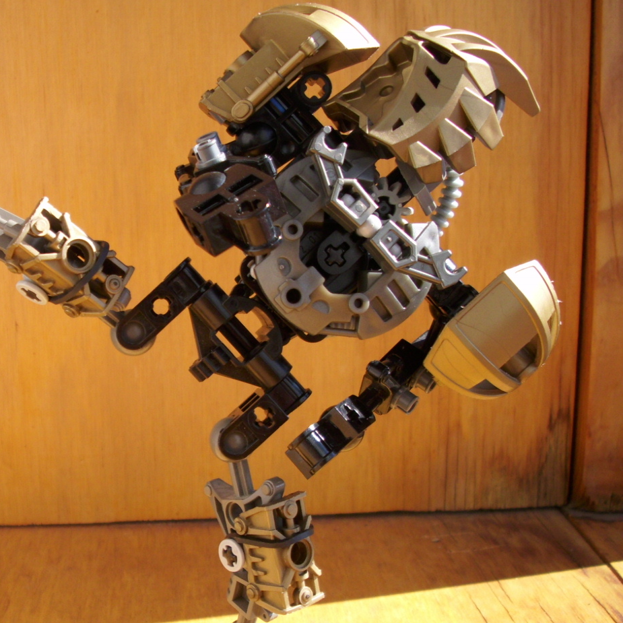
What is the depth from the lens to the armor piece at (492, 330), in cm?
21.2
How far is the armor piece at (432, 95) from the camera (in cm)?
21.2
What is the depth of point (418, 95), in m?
0.20
